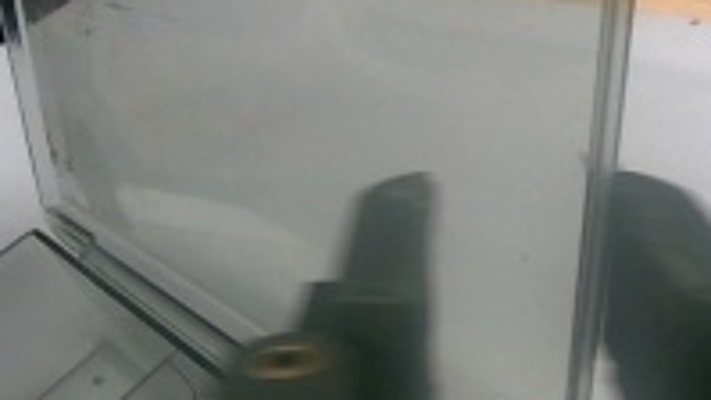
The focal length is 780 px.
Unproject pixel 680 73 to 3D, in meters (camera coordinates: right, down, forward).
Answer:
(0.109, -0.043, 0.250)

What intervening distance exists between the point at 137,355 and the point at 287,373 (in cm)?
18.3

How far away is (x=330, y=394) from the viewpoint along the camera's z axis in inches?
2.62

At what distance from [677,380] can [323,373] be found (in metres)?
0.035

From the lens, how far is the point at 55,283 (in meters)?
0.236

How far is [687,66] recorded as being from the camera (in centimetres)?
25.2

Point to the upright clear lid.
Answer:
[330,176]

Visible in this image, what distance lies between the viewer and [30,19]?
0.717 feet

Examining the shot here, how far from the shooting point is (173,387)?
0.737 ft

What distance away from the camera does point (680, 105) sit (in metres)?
0.238

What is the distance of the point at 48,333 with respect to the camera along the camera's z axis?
0.785 ft

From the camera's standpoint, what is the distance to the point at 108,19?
189 millimetres

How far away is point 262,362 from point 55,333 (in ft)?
0.617

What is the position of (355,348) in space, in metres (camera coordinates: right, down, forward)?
(0.000, 0.014, 0.074)
